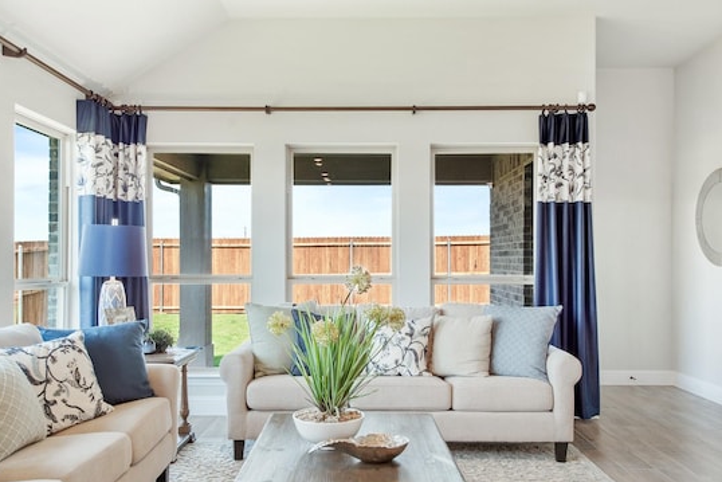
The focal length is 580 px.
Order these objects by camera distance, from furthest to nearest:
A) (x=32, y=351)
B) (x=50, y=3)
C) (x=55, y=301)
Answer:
(x=55, y=301), (x=50, y=3), (x=32, y=351)

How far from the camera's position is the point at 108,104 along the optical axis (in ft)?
14.4

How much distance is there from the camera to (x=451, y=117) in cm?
467

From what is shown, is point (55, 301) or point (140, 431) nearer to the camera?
point (140, 431)

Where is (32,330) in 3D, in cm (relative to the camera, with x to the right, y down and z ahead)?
(-165, 45, 285)

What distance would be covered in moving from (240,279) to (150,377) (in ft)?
5.87

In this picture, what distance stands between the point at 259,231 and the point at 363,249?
0.87m

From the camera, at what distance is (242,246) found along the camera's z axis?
4.80m

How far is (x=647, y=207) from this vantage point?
5588mm

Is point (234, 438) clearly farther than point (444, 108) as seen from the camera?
No

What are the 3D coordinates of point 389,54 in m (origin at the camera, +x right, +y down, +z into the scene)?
(0.23, -1.51, 4.70)

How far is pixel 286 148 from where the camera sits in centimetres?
475

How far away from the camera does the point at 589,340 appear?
14.5ft

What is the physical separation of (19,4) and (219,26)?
5.69ft

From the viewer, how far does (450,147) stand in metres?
4.83

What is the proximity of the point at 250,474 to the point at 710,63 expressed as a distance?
17.0ft

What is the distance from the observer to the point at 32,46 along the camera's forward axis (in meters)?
3.50

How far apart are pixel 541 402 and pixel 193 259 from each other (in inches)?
116

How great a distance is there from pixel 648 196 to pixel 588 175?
151 centimetres

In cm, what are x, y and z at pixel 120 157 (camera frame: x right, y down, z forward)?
(-186, -64, 443)

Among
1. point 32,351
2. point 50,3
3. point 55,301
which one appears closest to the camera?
point 32,351

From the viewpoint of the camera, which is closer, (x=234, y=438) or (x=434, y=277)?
(x=234, y=438)

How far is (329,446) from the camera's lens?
223 cm
